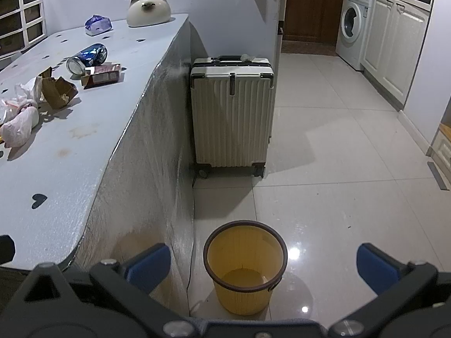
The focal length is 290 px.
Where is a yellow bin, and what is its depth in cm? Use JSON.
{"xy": [245, 254], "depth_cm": 100.1}
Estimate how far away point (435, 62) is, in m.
1.534
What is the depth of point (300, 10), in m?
2.964
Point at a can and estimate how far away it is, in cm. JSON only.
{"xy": [94, 56], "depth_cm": 55.6}
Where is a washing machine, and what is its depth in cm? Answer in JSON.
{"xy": [357, 1], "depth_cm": 241.4}
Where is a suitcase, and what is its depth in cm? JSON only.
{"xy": [232, 91], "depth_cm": 114.2}
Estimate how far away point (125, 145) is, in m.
0.399
